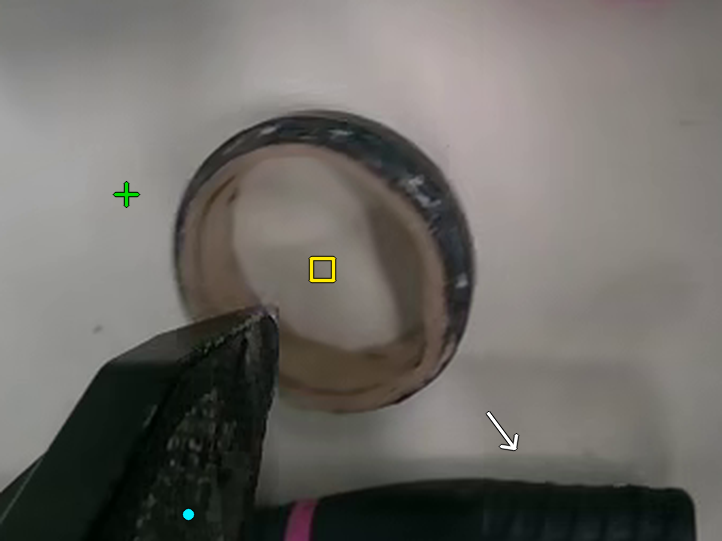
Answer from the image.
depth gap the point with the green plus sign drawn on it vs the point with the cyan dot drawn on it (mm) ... 49
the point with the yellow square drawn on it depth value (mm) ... 123
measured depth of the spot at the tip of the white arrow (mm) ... 127
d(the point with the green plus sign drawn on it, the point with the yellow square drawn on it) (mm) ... 30
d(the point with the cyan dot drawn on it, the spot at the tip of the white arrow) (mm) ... 64
